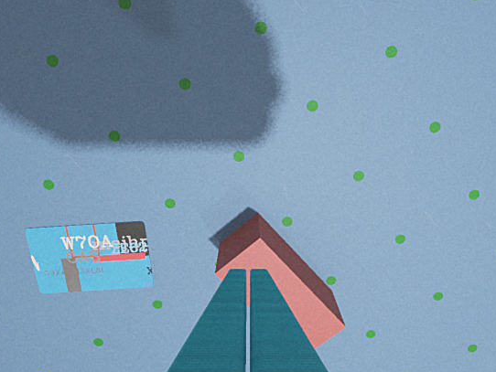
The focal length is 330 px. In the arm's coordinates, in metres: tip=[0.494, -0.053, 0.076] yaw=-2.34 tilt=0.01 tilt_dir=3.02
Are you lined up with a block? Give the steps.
Block: pixel (286, 273)
Going straight down, the gripper lands at: (247, 164)
Gap right in the image ≈ 0.025 m
Gap up in the image ≈ -0.061 m
Image right, in the arm's axes = (cos(yaw), sin(yaw)) = (cos(-2.34), sin(-2.34)) = (-0.696, -0.718)
Image up, in the arm's axes = (-sin(yaw), cos(yaw)) = (0.718, -0.696)
Move = gap right × image right + gap up × image up = 0.025 × (-0.696, -0.718) + (-0.061) × (0.718, -0.696) = (-0.061, 0.025) m
New position = tip + move = (0.494, -0.053) + (-0.061, 0.025) = (0.433, -0.028) m
Distance to move = √((-0.061)² + 0.025²) = 0.066 m
Lined up (within 0.02 m)? 0.066 ≥ 0.02, so no
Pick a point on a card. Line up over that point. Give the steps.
Card: pixel (91, 257)
Going straight down, the gripper lands at: (247, 164)
Gap right in the image ≈ -0.114 m
Gap up in the image ≈ -0.072 m
Image right, in the arm's axes = (cos(yaw), sin(yaw)) = (cos(-2.34), sin(-2.34)) = (-0.696, -0.718)
Image up, in the arm's axes = (-sin(yaw), cos(yaw)) = (0.718, -0.696)
Move = gap right × image right + gap up × image up = -0.114 × (-0.696, -0.718) + (-0.072) × (0.718, -0.696) = (0.028, 0.132) m
New position = tip + move = (0.494, -0.053) + (0.028, 0.132) = (0.522, 0.079) m
Distance to move = √(0.028² + 0.132²) = 0.135 m
Lined up before moving (within 0.02 m)? 0.135 ≥ 0.02, so no
